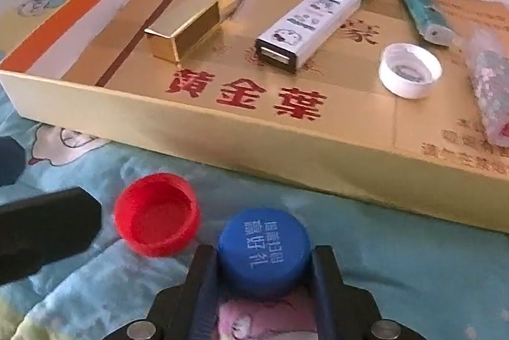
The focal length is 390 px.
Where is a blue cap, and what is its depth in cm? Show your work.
Pixel: (265, 249)
Endpoints: (218, 253), (310, 253)
Span in pixels = 310 − 218 = 92 px
Physical span ≈ 2.8 cm
Distance from the camera = focal length × physical span ÷ span in pixels = 390 × 2.8 ÷ 92 = 11.9 cm
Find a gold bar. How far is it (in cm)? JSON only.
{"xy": [199, 10], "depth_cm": 19.5}
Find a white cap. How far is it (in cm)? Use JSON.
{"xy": [410, 72], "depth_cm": 18.0}
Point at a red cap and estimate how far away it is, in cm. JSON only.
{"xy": [157, 215], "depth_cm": 13.8}
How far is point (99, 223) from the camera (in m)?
0.100
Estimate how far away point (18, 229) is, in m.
0.074
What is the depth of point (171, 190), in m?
0.138
